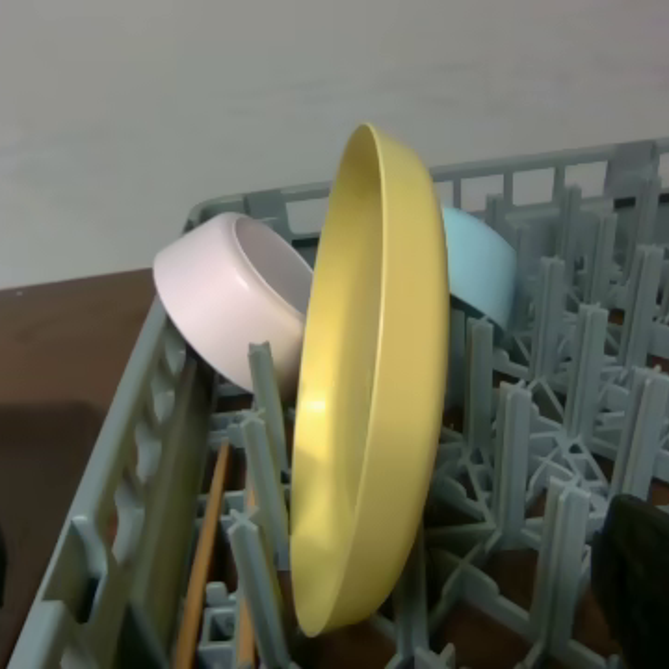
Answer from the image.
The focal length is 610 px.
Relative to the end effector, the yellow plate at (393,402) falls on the right.
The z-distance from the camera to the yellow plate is 145 mm.
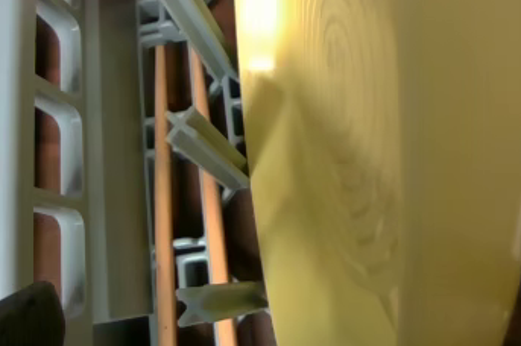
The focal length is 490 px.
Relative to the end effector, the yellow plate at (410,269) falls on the right.
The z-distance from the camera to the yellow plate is 50 mm.
